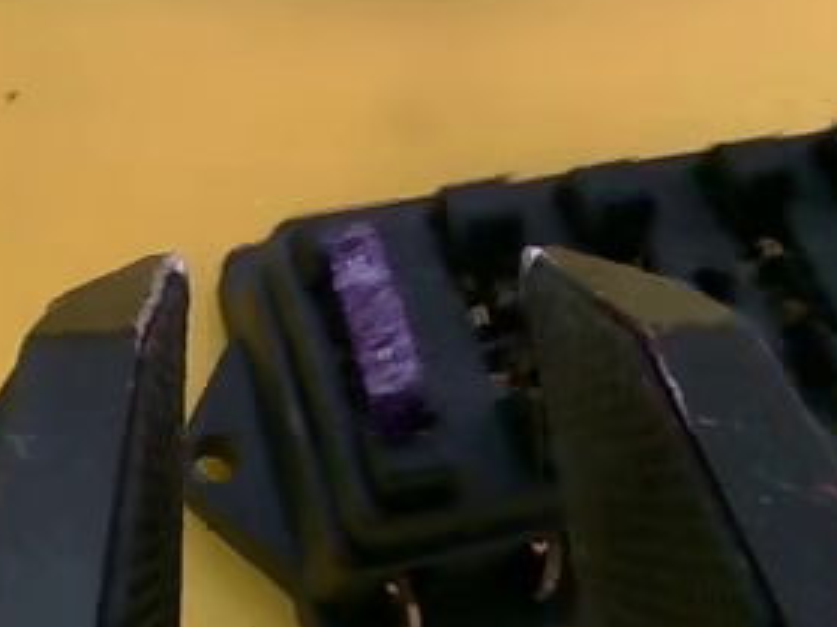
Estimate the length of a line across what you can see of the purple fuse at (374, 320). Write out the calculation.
Real span ≈ 2.3 cm
Edge pixels: (347, 228), (408, 430)
Span in the image = √((408 - 347)² + (430 - 228)²) = 211 px
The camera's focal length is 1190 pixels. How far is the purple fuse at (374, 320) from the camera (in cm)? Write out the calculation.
Distance = focal length × real span / span in the image = 1190 × 2.3 / 211 = 13.0 cm
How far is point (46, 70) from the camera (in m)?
0.169
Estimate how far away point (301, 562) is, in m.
0.124
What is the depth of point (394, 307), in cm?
12.6
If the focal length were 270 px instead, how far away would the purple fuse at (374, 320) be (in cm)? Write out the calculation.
Distance = focal length × real span / span in the image = 270 × 2.3 / 211 = 2.9 cm
